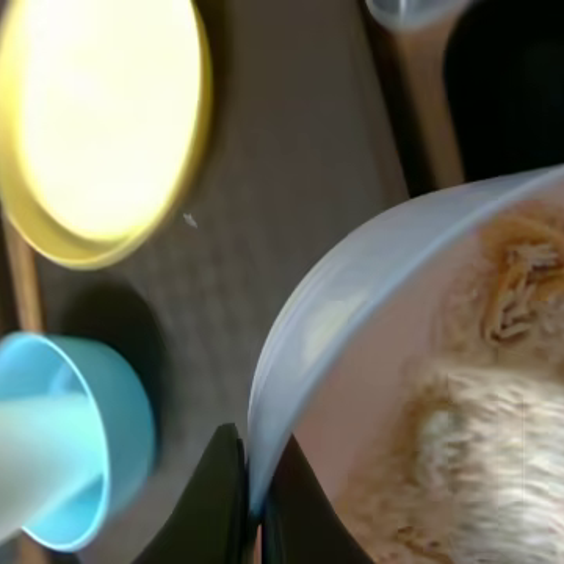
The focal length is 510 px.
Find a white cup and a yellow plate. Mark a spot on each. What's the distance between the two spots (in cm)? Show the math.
White cup: pixel (8, 453), depth ≈ 25.0 cm
Yellow plate: pixel (99, 88), depth ≈ 29.9 cm
Difference in the image plane ≈ 20.1 cm
Depth difference = 29.9 − 25.0 = 4.9 cm
Total distance = √(difference in the image plane² + depth difference²) = √(20.1² + 4.9²) = 20.7 cm
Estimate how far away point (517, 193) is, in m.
0.08
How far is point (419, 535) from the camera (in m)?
0.13
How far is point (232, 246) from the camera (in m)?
0.25
